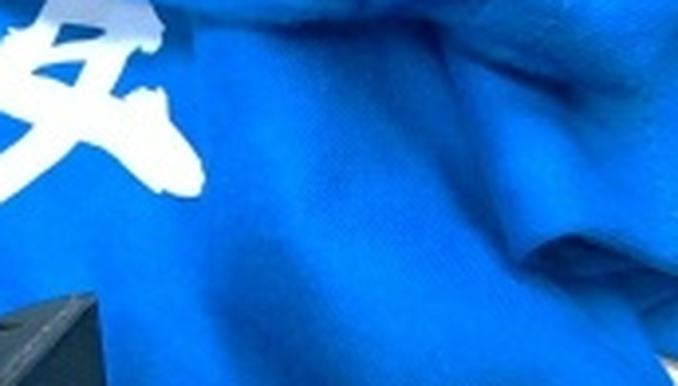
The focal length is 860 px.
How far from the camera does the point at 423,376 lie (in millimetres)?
95

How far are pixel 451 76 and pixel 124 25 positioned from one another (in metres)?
0.05

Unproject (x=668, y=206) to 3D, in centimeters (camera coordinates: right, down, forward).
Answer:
(3.9, 0.2, 9.9)

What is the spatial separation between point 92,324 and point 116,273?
0.072ft

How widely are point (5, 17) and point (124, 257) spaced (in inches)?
1.90

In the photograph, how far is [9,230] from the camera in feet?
0.38

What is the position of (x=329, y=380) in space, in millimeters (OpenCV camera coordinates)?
(-1, 21, 97)

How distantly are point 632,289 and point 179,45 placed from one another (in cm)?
7.3

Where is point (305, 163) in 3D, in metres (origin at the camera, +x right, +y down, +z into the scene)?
(-0.004, -0.003, 0.109)

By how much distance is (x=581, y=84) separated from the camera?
0.396ft

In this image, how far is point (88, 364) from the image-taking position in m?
0.09

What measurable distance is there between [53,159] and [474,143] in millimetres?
58

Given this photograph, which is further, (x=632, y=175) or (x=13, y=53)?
(x=13, y=53)

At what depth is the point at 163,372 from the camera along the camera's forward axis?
0.339 feet

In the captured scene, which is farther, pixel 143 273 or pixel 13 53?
pixel 13 53

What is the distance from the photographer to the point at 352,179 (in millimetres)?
110

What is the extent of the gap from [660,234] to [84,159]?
0.251 feet

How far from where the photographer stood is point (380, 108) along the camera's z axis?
4.61 inches

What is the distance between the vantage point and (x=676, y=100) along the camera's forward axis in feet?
0.39

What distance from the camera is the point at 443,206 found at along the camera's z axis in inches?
4.36
